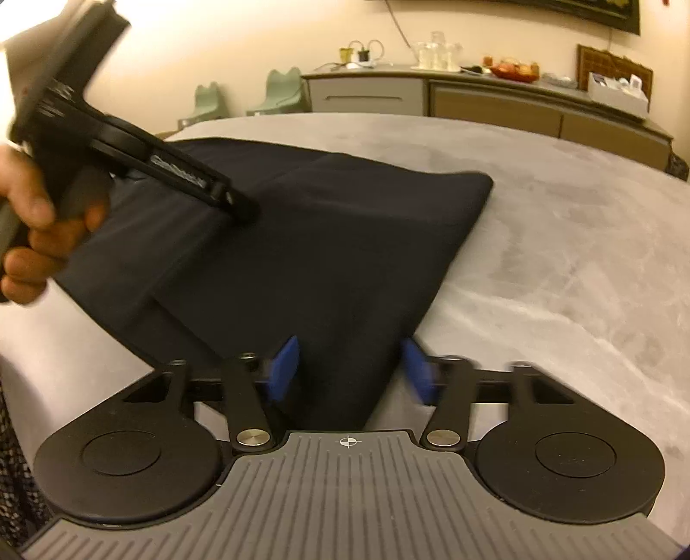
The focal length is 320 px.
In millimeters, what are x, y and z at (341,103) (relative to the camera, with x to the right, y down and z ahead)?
(-57, -875, 1457)

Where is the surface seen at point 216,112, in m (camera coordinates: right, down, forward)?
(-1.057, -1.274, 2.106)

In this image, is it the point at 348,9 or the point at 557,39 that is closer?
the point at 557,39

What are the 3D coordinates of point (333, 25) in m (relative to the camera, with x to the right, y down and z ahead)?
(-0.115, -1.477, 1.462)

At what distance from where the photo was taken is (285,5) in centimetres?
143.7

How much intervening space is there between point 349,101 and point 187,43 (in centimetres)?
163.2

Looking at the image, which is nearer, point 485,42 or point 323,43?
point 485,42

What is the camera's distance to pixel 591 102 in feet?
3.040

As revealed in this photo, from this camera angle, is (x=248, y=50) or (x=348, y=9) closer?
(x=348, y=9)

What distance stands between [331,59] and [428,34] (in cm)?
61.2

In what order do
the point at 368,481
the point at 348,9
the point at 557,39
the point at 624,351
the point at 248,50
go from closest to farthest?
1. the point at 368,481
2. the point at 624,351
3. the point at 557,39
4. the point at 348,9
5. the point at 248,50

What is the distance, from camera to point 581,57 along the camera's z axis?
1.031 metres

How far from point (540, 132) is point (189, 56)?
8.150 feet

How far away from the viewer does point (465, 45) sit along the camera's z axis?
1298 millimetres

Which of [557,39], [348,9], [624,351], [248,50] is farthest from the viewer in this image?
[248,50]

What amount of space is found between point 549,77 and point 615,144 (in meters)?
0.486

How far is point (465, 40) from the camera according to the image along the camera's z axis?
1.284m

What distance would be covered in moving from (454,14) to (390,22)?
1.178 ft

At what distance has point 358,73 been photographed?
131.1cm

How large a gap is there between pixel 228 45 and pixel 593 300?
2510 millimetres

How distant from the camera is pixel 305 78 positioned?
56.95 inches

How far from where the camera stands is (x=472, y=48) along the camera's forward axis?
1295 mm

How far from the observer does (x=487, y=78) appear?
3.591ft
